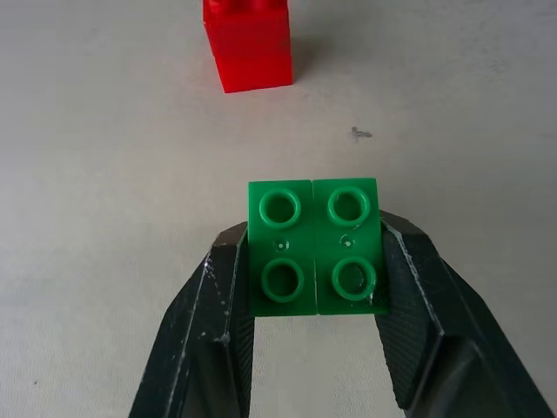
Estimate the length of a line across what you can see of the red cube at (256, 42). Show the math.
Actual span ≈ 3.1 cm
Endpoints: (211, 46), (289, 40)
Span in pixels = √((289 - 211)² + (46 - 40)²) = 78 px
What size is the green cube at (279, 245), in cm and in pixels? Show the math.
Actual span ≈ 3.3 cm
Endpoints: (278, 181), (282, 316)
Span in pixels = √((282 - 278)² + (316 - 181)²) = 135 px
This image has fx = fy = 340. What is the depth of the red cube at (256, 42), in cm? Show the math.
Distance = focal length × actual span / span in pixels = 340 × 3.1 / 78 = 13.5 cm
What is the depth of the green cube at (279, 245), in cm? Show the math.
Distance = focal length × actual span / span in pixels = 340 × 3.3 / 135 = 8.3 cm
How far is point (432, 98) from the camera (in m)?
0.143
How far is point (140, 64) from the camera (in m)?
0.160
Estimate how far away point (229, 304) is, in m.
0.065
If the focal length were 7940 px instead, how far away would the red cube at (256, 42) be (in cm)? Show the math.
Distance = focal length × actual span / span in pixels = 7940 × 3.1 / 78 = 315.6 cm
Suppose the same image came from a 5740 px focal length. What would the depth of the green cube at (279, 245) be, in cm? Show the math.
Distance = focal length × actual span / span in pixels = 5740 × 3.3 / 135 = 140.3 cm
